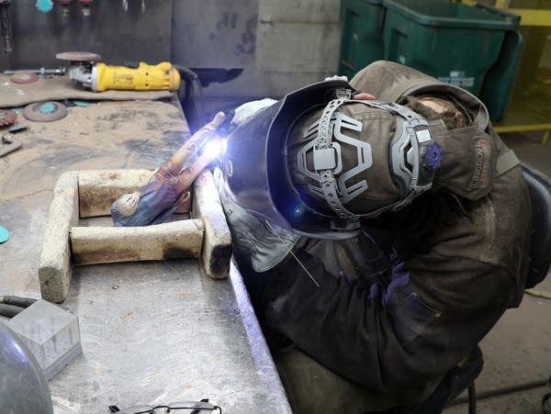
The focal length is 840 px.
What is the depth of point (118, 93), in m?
2.19
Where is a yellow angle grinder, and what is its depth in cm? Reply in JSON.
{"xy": [119, 73], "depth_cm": 219.0}
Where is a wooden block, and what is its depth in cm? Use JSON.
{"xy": [137, 242], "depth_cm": 140.9}
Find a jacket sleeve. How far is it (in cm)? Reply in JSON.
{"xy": [390, 318], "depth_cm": 139.1}
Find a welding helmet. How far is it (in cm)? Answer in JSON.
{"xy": [328, 160], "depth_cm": 121.1}
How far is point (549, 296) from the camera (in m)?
2.36
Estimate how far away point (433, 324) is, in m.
1.35
